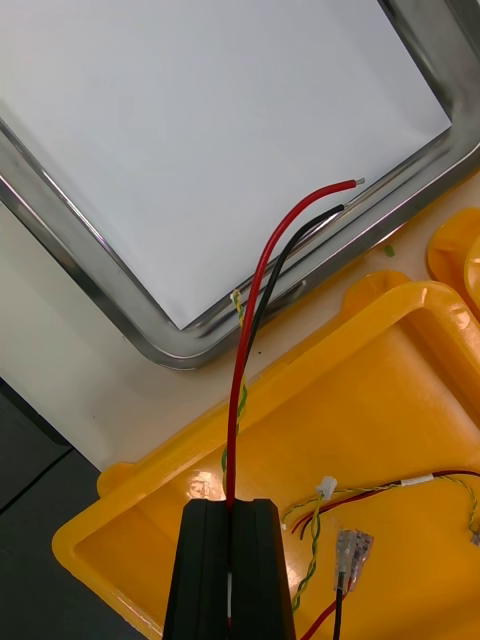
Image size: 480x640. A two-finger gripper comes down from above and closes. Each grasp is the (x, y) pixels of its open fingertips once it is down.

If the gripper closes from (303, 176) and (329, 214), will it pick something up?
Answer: Yes

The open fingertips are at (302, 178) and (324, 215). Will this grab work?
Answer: Yes

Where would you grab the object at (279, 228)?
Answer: [[287, 191], [312, 228]]

